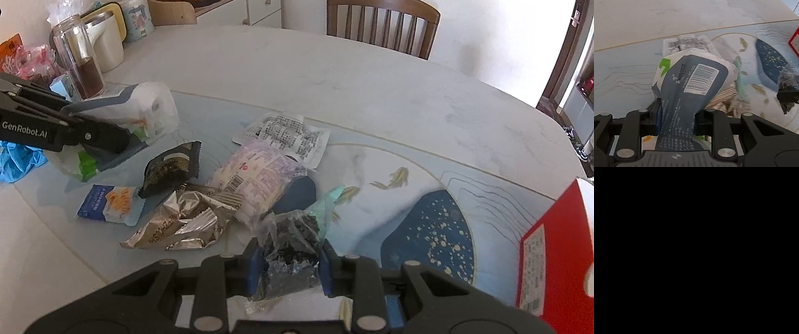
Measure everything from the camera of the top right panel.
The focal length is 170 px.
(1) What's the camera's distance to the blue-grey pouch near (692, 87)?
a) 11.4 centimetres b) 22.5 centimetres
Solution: a
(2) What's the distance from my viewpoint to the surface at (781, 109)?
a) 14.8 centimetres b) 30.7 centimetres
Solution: b
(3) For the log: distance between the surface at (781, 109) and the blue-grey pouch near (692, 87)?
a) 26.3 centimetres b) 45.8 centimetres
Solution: a
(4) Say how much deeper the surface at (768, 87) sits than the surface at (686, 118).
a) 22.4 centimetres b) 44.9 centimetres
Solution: a
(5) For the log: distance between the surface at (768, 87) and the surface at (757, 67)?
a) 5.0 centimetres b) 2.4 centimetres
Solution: a
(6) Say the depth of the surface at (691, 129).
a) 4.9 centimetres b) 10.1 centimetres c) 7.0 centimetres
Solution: b
